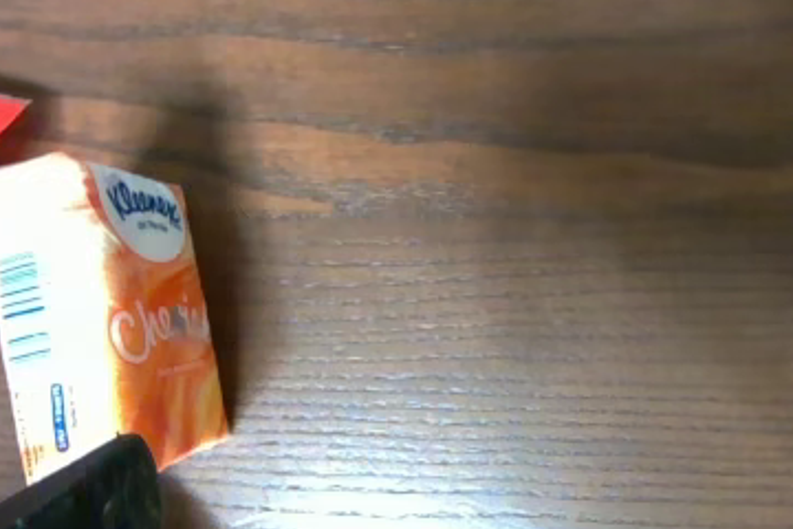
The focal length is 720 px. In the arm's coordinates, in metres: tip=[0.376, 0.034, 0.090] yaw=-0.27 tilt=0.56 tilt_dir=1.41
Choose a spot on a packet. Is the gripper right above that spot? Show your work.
Packet: pixel (95, 281)
Going straight down, the gripper lands at: (529, 401)
Offset right in the picture ≈ -0.092 m
Offset up in the picture ≈ 0.029 m
Picture right, in the arm's axes = (cos(yaw), sin(yaw)) = (cos(-0.27), sin(-0.27)) = (0.964, -0.267)
Picture up, in the arm's axes = (-sin(yaw), cos(yaw)) = (0.267, 0.964)
Move = offset right * picture right + offset up * picture up = -0.092 * (0.964, -0.267) + 0.029 * (0.267, 0.964) = (-0.081, 0.053) m
New position = tip + move = (0.376, 0.034) + (-0.081, 0.053) = (0.295, 0.087) m
Length of the move = sqrt((-0.081)^2 + 0.053^2) = 0.097 m
Lined up (within 0.02 m)? 0.097 >= 0.02, so no
